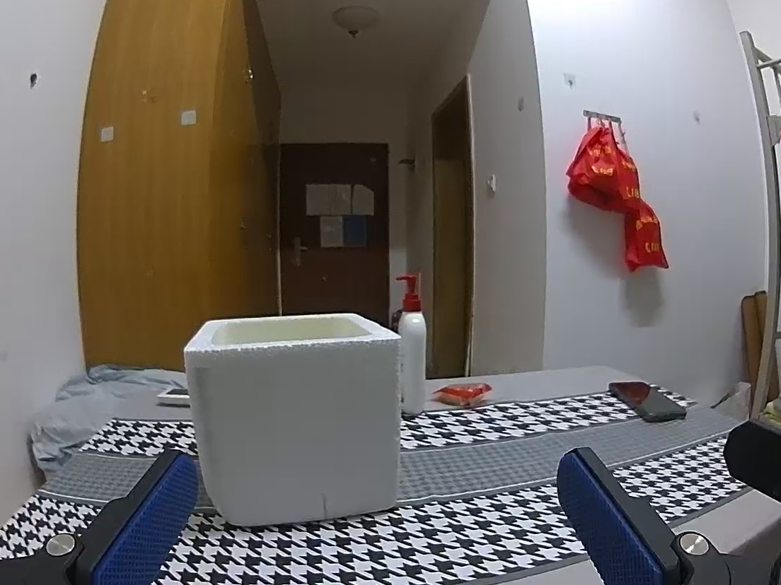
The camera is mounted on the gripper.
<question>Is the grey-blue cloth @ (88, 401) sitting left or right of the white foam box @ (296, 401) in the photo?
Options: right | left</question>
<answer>left</answer>
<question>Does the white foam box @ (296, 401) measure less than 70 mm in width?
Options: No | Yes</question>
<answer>No</answer>
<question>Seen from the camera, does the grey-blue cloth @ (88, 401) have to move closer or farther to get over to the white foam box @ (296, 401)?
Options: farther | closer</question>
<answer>closer</answer>
